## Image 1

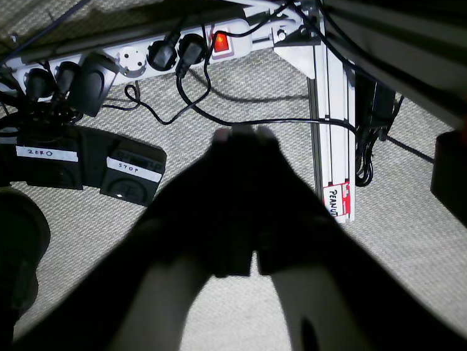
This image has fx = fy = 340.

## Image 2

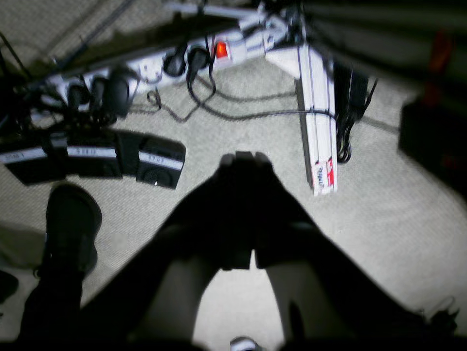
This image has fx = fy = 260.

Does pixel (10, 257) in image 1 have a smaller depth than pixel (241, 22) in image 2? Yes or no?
No.
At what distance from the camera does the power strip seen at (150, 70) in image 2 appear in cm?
About 40.5 centimetres.
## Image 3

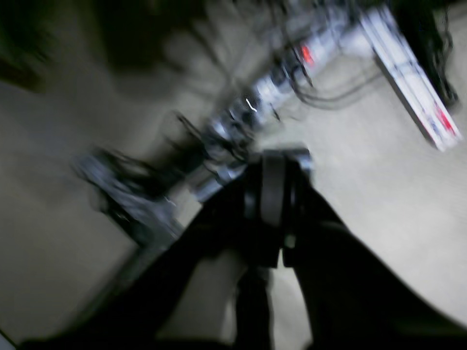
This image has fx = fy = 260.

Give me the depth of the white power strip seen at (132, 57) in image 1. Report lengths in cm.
About 41.1 centimetres.
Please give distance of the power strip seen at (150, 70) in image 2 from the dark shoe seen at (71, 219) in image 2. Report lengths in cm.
About 37.4 centimetres.
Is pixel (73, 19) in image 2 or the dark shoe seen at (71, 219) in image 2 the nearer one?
Pixel (73, 19) in image 2.
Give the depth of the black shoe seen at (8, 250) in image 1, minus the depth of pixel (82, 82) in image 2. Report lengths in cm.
15.4 centimetres.
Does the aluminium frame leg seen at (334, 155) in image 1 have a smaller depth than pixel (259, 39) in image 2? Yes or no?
No.
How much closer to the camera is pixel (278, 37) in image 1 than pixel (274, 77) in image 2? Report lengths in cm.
6.3 centimetres.
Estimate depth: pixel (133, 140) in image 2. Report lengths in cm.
About 52.1 centimetres.
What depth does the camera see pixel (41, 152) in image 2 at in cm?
About 50.4 centimetres.
